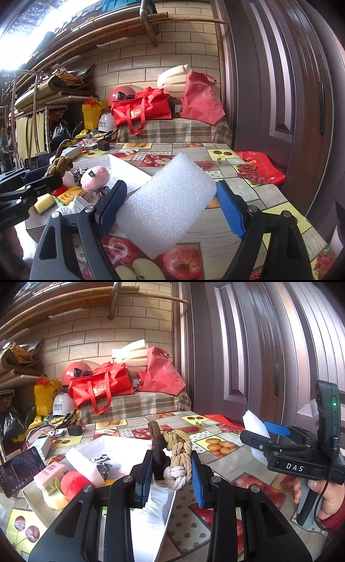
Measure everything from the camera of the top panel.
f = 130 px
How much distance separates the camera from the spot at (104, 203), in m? 0.078m
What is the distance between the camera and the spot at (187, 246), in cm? 15.9cm
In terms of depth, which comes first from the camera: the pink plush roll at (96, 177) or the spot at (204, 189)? the spot at (204, 189)
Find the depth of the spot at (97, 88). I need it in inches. 44.3in
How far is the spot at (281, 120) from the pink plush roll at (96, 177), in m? 0.796m
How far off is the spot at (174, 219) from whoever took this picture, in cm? 9.0cm
